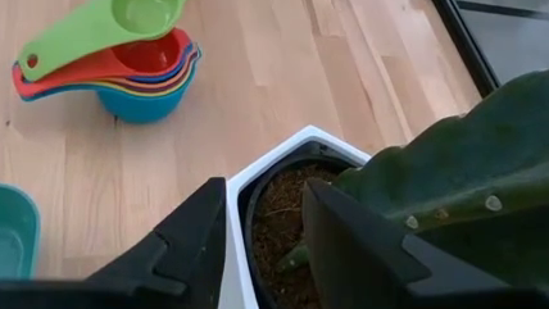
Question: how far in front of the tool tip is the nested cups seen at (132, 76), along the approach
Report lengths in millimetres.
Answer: 217

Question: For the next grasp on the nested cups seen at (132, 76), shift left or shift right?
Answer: left

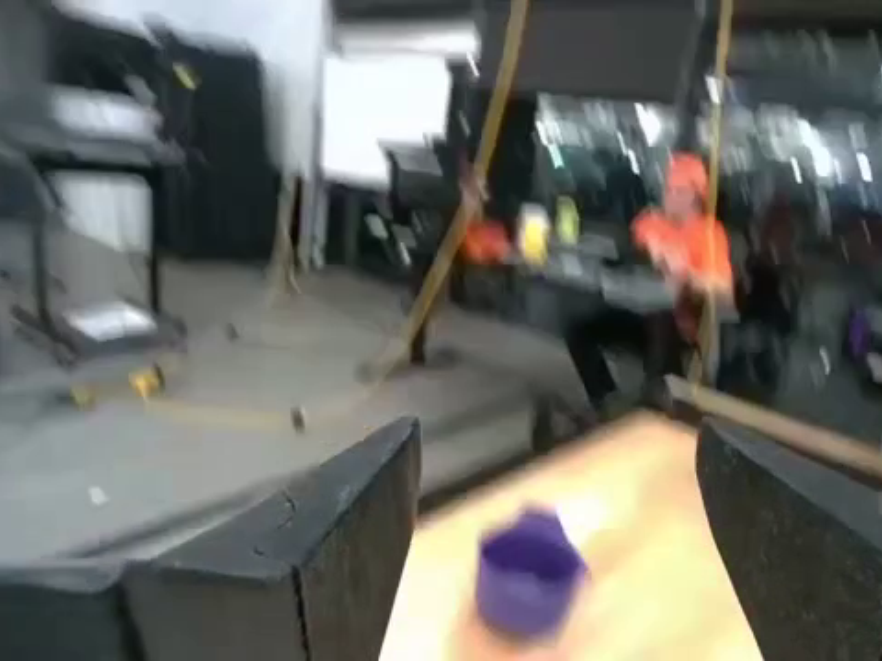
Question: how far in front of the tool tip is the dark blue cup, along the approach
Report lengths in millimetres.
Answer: 260

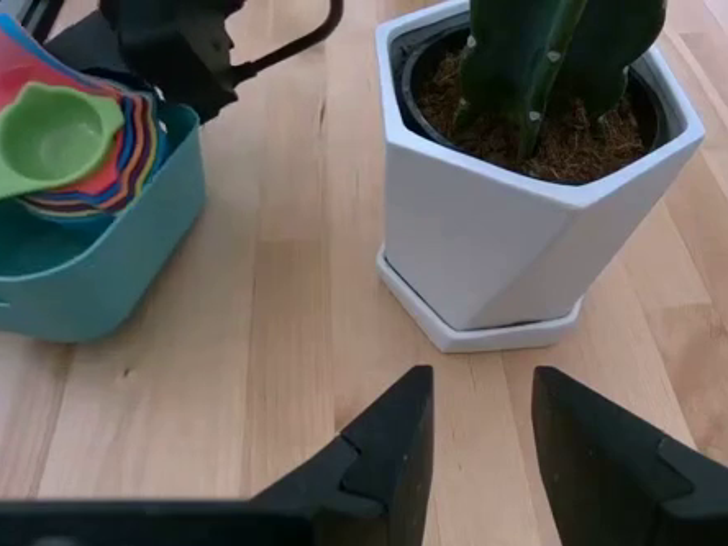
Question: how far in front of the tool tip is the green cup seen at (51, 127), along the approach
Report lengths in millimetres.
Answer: 170

